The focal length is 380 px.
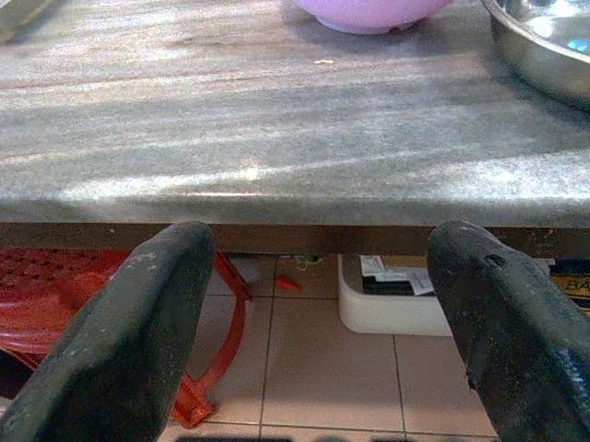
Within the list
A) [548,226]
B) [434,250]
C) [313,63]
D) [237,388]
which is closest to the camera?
[434,250]

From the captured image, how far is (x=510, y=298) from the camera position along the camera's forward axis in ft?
0.222

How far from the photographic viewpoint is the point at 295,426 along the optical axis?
76.1cm

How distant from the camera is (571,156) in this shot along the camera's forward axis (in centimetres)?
15.0

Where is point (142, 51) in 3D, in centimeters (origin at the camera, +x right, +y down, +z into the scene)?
(-9.0, -9.9, 21.5)

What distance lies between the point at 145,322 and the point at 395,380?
2.760ft

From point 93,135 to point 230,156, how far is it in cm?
6.8

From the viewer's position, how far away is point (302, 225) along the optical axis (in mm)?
155

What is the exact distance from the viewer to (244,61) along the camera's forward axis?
0.203 metres

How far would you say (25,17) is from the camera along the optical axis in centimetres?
24.0

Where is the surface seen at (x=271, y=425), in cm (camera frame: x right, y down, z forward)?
(-5.4, 42.0, 76.4)

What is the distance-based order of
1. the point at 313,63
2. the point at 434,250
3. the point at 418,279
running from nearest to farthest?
the point at 434,250, the point at 313,63, the point at 418,279

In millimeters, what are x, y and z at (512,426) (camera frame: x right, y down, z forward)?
(39, 38, 68)

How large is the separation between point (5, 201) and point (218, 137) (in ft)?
0.301

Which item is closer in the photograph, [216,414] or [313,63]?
[313,63]

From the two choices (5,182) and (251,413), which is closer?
(5,182)

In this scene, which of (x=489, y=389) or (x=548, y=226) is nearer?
(x=489, y=389)

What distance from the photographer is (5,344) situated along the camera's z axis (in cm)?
46.0

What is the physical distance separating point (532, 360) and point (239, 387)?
837 millimetres

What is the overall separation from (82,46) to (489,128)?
23.0 cm

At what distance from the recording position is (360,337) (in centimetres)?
86.0

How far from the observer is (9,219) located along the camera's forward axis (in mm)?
162
